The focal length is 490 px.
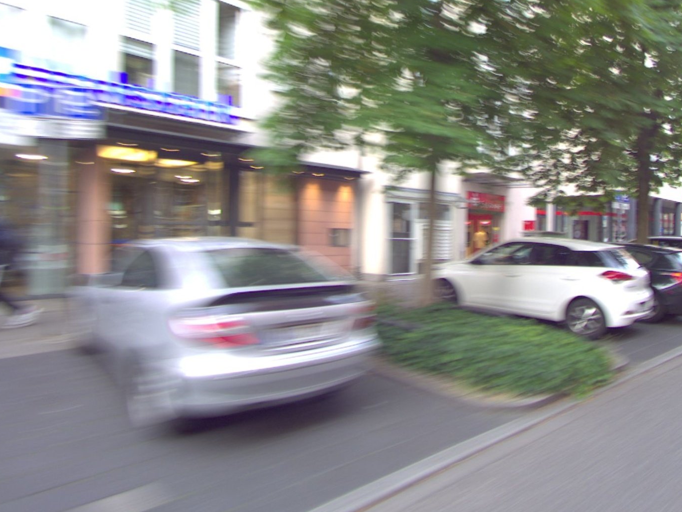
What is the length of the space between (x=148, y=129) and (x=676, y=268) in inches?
422

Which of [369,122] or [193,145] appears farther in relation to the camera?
[193,145]

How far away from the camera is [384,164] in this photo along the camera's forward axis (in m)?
8.69

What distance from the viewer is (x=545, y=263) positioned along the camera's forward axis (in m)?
7.97

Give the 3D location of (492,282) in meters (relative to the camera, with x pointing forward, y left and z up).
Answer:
(8.58, -2.67, -0.44)

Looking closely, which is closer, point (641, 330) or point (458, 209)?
point (641, 330)

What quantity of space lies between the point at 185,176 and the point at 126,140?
501 centimetres

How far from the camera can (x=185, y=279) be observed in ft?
12.5

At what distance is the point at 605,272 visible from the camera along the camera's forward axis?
7297 mm

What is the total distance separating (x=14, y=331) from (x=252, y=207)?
6.48m

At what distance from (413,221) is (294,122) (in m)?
9.24

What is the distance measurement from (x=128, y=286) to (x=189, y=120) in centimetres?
555

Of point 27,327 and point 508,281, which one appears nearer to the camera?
point 27,327

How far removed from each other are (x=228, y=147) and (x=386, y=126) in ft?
19.4

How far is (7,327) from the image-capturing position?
696 cm

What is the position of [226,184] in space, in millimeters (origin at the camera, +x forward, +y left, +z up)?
(11779, 2690, 1642)

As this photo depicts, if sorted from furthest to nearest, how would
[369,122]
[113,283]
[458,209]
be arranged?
[458,209], [113,283], [369,122]

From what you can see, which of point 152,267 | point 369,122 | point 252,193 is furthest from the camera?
point 252,193

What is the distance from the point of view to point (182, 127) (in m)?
11.1

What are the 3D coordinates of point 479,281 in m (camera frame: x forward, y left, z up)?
(8.76, -2.50, -0.43)

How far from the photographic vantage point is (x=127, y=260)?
16.5ft

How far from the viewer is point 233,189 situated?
11.9 meters

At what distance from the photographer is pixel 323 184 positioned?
1345 cm
